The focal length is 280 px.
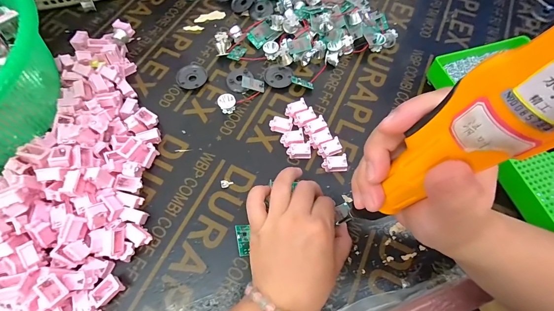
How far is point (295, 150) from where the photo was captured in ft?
1.140

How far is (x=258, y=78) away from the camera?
406mm

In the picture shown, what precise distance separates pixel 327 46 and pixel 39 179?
1.297 ft

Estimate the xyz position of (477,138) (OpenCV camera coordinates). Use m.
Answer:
(0.092, -0.008, 0.128)

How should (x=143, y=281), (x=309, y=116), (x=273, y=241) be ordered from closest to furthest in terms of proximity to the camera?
(x=273, y=241) → (x=143, y=281) → (x=309, y=116)

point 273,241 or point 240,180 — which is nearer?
point 273,241

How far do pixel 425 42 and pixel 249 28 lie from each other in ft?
0.921

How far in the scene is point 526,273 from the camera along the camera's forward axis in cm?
21.1

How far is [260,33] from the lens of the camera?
43.6cm

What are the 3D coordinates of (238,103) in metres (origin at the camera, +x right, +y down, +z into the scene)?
(-0.054, -0.073, 0.389)

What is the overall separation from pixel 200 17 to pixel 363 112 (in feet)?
1.022

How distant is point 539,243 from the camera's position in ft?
0.717

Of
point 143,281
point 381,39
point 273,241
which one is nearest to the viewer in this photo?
point 273,241

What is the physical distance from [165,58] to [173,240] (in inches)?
10.73

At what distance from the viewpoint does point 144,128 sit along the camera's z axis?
0.358m

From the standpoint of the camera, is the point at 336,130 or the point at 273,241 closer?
the point at 273,241

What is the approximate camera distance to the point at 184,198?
33.1 centimetres

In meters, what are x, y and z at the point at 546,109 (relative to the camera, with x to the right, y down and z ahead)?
(0.099, -0.017, 0.103)

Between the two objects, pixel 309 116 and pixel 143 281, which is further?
pixel 309 116

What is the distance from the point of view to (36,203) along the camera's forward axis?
293mm

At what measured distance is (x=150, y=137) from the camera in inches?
13.55

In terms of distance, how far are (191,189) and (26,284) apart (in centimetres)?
17.0

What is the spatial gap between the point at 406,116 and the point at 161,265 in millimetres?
279
